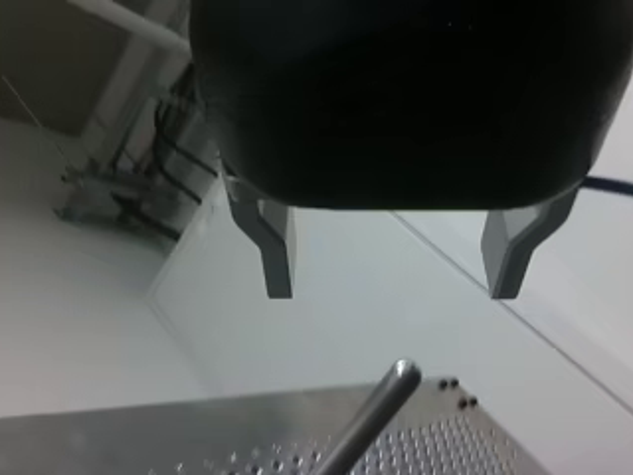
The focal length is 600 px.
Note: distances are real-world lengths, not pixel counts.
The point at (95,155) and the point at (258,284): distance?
approximately 0.79 m

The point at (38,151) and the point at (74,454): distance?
approximately 2.20 m

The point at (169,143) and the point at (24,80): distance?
approximately 0.72 m

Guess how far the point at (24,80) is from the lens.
approximately 2.31 m

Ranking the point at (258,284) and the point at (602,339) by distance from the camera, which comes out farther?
the point at (258,284)

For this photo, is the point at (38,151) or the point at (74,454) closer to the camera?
the point at (74,454)

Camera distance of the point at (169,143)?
approximately 2.02 m

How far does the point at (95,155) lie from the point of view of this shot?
approximately 1.96 m

